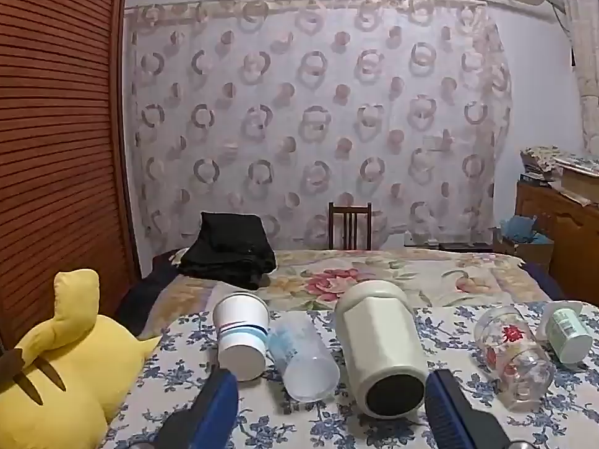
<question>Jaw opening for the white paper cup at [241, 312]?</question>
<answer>About 53 mm across.</answer>
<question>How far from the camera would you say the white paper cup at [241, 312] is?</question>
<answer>Looks like 409 mm.</answer>
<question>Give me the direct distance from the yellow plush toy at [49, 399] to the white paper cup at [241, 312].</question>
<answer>approx 385 mm</answer>
